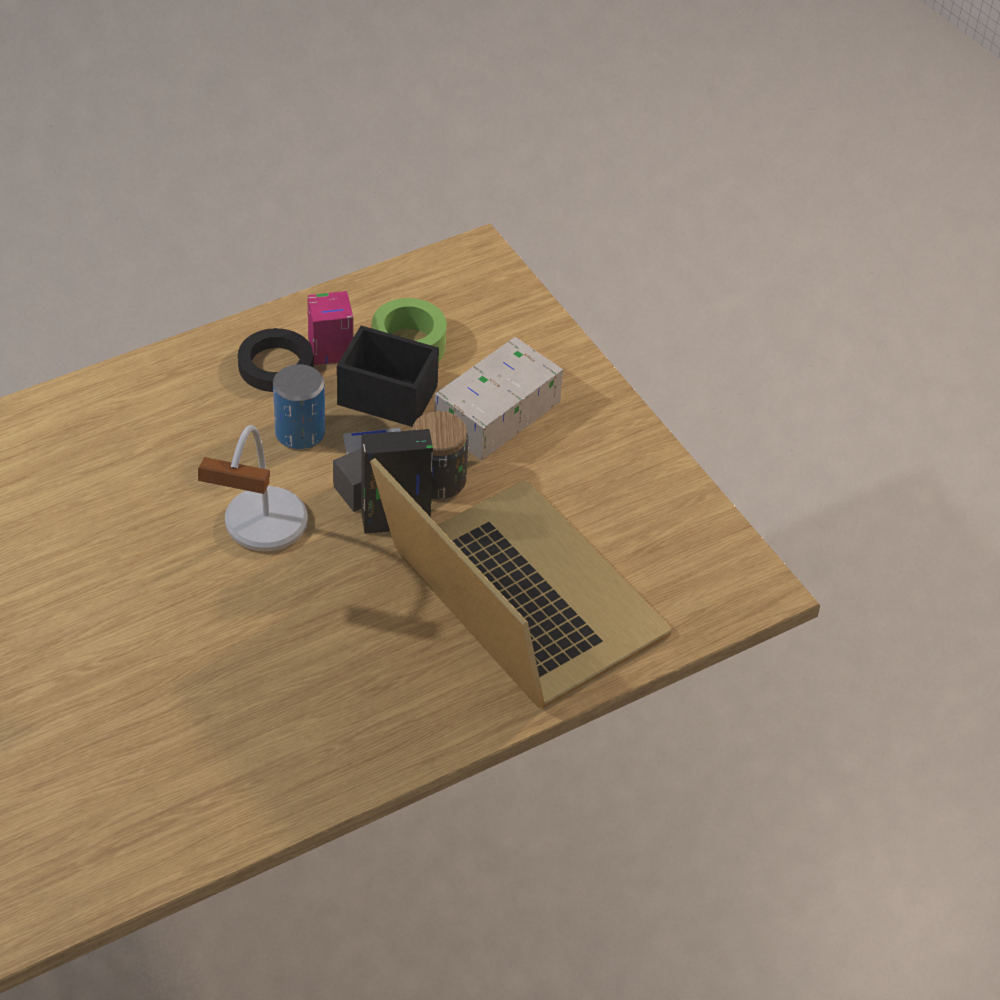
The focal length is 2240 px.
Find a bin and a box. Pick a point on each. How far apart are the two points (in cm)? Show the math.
Bin: pixel (387, 376), depth ≈ 339.8 cm
Box: pixel (502, 395), depth ≈ 328.8 cm
Difference across the image ≈ 17.7 cm
Depth difference = 339.8 − 328.8 = 11.0 cm
Distance = √(difference across the image² + depth difference²) = √(17.7² + 11.0²) = 20.8 cm
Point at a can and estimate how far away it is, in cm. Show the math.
Location: (299, 406)
Edges: (299, 364), (299, 448)
Size in the image = 448 − 364 = 84 px
Real size ≈ 12.4 cm
Distance from the camera = focal length × real size / size in the image = 2240 × 12.4 / 84 = 330.7 cm
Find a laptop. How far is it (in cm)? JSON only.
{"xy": [534, 577], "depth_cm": 313.3}
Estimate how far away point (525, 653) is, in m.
2.887
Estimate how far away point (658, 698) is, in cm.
415.9
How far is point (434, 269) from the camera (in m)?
3.568
